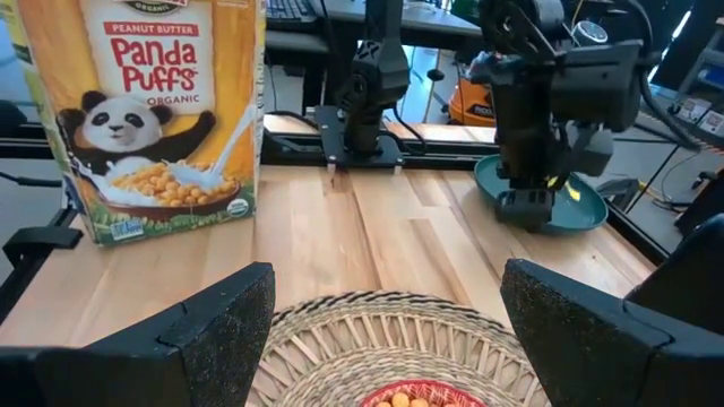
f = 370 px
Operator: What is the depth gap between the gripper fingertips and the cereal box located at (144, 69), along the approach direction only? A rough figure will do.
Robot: About 0.23 m
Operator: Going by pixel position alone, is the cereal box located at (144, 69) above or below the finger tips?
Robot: Above
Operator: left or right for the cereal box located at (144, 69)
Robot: Left
